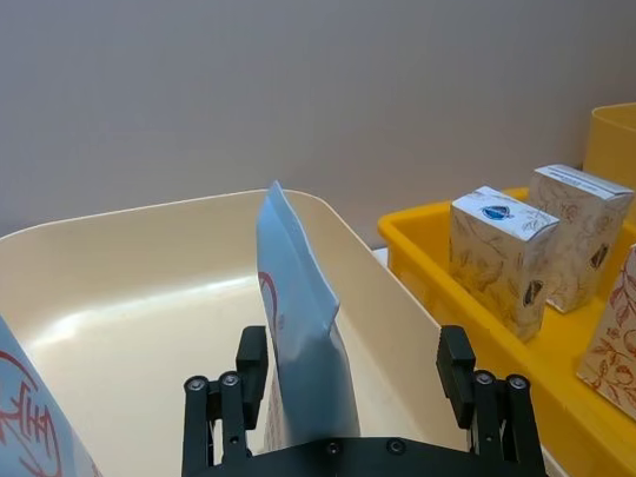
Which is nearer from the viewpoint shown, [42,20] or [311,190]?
[42,20]

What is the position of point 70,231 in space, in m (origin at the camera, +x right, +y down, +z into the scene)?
(-0.180, -0.005, 0.344)

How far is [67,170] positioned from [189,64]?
0.371ft

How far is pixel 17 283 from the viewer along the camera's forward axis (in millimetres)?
331

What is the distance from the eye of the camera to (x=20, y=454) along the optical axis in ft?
0.344

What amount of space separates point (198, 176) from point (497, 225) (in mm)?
223

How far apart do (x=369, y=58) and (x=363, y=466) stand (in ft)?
1.043

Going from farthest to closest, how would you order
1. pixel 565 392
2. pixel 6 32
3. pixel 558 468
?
1. pixel 6 32
2. pixel 565 392
3. pixel 558 468

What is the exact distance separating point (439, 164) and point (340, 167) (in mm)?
101

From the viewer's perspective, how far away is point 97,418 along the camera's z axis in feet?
0.940

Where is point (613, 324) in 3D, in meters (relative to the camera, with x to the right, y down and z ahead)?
(0.176, 0.051, 0.265)

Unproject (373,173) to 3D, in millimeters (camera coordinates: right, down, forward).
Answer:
(51, -58, 418)

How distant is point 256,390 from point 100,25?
0.851 feet

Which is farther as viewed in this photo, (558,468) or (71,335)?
(71,335)

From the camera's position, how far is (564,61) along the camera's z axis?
430mm

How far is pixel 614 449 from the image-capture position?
0.579 feet

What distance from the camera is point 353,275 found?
1.079ft

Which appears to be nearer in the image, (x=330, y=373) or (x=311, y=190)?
(x=330, y=373)

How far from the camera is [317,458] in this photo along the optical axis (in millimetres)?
124

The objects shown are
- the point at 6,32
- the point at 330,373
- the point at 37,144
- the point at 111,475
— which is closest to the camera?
the point at 330,373

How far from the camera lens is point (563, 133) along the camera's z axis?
18.60 inches

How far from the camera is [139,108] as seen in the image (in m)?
0.329
